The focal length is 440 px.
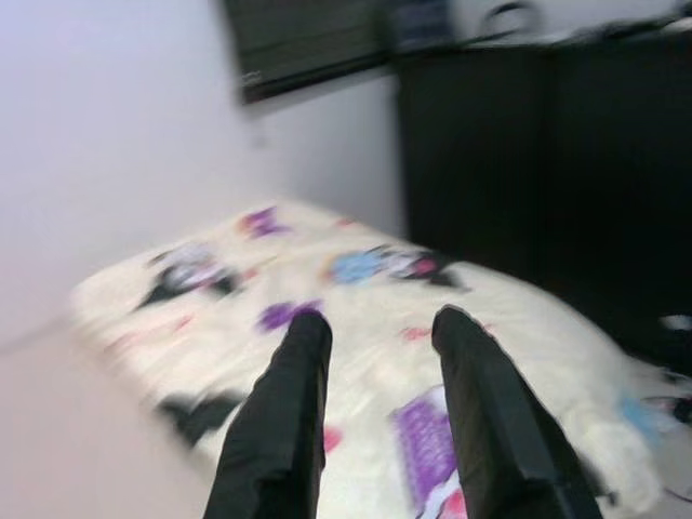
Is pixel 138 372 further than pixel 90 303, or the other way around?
pixel 90 303

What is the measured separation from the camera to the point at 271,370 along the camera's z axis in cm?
8.1

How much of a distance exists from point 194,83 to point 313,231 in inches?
16.51

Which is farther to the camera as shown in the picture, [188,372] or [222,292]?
[222,292]

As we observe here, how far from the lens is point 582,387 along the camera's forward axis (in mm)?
582

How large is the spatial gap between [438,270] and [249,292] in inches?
14.75

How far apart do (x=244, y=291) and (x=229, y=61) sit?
0.541 metres

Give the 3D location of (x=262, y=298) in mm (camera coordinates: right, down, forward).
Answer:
(-164, 76, 842)

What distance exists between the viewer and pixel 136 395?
0.728 metres

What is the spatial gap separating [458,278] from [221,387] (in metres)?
0.476

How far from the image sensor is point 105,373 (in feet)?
2.567

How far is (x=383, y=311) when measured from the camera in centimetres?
78.3

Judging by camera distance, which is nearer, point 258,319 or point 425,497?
point 425,497

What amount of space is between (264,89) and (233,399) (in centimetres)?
76.0

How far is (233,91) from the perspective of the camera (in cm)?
103.8

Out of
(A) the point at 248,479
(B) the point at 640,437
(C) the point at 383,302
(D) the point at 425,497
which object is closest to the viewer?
(A) the point at 248,479

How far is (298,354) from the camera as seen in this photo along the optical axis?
84 millimetres

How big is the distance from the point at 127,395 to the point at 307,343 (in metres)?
0.764

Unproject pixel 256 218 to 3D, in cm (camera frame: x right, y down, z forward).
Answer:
(-22.9, -9.9, 110.5)

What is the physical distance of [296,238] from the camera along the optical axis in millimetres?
1042

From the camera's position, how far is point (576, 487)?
0.064 m

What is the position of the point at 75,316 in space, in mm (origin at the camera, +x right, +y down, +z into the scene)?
(-583, 122, 941)

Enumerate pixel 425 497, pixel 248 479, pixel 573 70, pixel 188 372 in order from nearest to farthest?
pixel 248 479 → pixel 425 497 → pixel 188 372 → pixel 573 70
